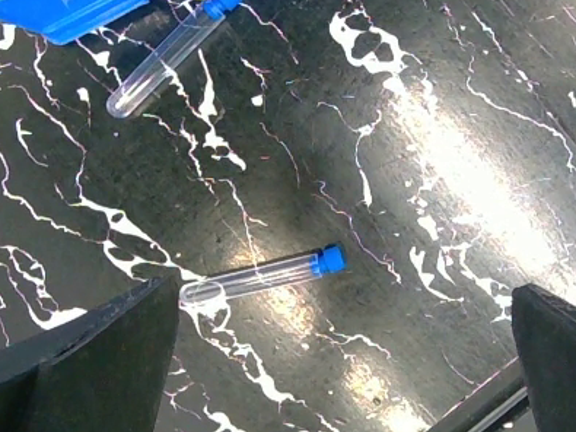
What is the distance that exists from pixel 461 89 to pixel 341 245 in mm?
103

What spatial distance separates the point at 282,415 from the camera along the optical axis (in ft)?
1.040

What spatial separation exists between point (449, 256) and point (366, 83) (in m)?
0.101

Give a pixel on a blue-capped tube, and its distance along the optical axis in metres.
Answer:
(260,276), 0.307 metres

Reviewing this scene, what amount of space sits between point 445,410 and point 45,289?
0.228 m

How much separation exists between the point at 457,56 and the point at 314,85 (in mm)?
75

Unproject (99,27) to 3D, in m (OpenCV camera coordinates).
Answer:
(-0.095, -0.096, 0.303)

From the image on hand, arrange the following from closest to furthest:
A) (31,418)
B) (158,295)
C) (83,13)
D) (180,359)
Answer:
(31,418) → (158,295) → (83,13) → (180,359)

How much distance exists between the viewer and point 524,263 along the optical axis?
0.292m

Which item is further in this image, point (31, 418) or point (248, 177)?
point (248, 177)

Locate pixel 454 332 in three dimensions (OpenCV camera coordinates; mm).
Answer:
(90, 63, 301)

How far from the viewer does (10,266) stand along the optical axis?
0.323m

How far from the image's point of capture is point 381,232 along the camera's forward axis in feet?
0.981

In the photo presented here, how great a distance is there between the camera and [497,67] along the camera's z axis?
28.2cm

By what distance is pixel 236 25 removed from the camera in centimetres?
29.5

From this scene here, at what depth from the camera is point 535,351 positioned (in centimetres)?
12.5

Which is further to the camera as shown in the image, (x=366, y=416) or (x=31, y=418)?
(x=366, y=416)

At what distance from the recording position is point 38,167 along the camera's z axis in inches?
12.40
